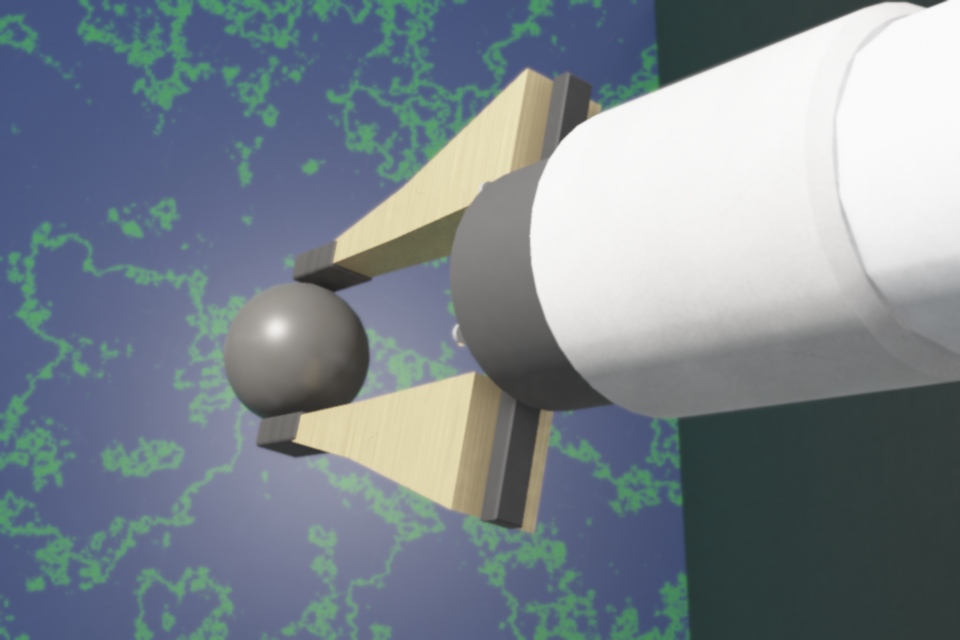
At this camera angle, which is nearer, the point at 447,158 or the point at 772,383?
the point at 772,383

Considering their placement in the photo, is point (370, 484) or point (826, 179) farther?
point (370, 484)

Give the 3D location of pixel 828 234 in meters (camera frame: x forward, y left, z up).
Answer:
(0.225, -0.055, 0.013)

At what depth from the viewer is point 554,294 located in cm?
27.7

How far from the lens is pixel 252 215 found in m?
1.55

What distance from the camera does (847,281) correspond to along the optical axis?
0.23 meters

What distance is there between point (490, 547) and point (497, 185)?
1197 mm

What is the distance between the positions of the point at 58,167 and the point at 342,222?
1.045 feet

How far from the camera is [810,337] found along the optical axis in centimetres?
23.8

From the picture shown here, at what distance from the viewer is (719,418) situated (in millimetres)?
1237

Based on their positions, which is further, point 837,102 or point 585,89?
point 585,89

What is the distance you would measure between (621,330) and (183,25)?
1.42 meters

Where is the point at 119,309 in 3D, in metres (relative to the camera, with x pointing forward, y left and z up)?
(1.535, 0.386, 0.011)

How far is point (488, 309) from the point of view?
0.988 feet

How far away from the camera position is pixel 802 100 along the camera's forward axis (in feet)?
0.75

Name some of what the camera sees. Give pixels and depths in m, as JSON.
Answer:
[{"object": "ball", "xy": [296, 351], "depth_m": 0.401}]

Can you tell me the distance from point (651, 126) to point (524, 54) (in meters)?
1.35

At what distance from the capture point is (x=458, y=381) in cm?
32.6
